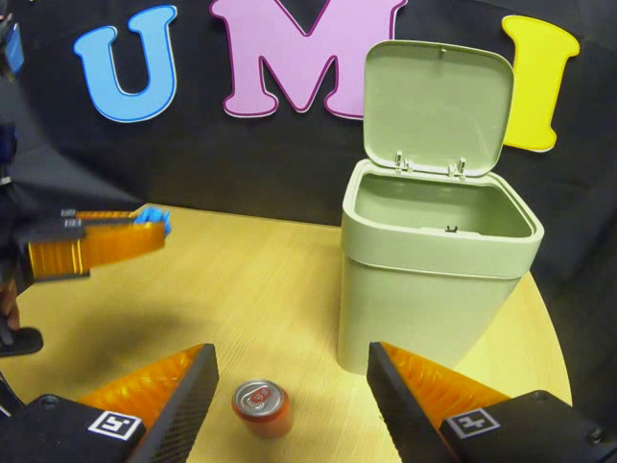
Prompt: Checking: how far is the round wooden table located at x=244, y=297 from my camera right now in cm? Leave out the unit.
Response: 54.4

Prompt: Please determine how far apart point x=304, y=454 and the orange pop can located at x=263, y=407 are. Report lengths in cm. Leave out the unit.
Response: 12.1

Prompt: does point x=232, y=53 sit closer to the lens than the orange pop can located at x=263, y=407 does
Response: no

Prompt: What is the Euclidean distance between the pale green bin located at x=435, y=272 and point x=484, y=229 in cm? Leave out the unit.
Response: 20.7

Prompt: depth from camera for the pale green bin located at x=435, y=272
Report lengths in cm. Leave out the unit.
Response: 24.7

